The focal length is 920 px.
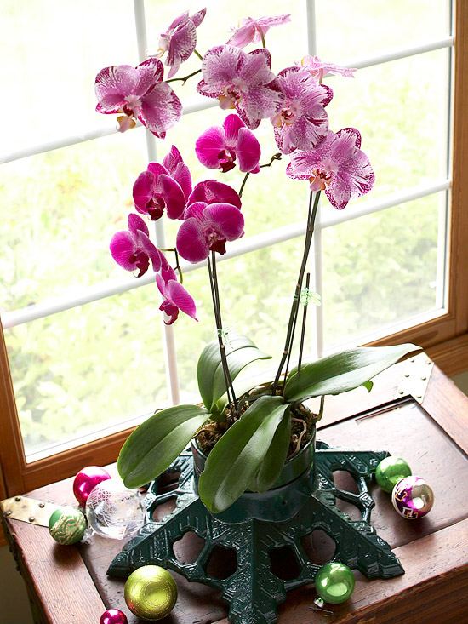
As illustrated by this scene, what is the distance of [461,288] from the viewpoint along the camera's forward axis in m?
1.76

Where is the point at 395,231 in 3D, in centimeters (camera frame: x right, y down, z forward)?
(32, -16, 179)

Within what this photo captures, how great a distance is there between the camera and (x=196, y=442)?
114 cm

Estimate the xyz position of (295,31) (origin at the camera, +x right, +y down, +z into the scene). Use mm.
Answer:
(107, -487, 1590)

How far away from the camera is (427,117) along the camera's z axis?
168cm

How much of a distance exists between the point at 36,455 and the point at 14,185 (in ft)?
1.48

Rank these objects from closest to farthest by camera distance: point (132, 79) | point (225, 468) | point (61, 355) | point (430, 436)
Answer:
point (132, 79)
point (225, 468)
point (430, 436)
point (61, 355)

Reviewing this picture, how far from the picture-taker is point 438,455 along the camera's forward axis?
4.27 ft

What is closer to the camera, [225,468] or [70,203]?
[225,468]

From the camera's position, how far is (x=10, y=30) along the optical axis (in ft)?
4.26

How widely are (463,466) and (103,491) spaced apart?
497 millimetres

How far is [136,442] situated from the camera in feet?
3.61

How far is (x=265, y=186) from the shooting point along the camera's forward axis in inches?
72.3

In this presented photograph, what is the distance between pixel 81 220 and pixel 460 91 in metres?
0.67

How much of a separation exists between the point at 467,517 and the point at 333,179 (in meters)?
0.52

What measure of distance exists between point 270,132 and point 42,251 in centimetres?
52

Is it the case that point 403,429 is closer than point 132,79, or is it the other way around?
point 132,79

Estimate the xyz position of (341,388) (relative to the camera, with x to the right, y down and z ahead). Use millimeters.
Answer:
(126, 89, 1071)

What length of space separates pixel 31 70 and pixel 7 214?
0.23 m

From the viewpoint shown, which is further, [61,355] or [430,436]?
[61,355]

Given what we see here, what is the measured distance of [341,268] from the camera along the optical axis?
1822 millimetres

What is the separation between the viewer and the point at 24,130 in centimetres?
134

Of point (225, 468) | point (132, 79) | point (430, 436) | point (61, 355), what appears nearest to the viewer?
point (132, 79)
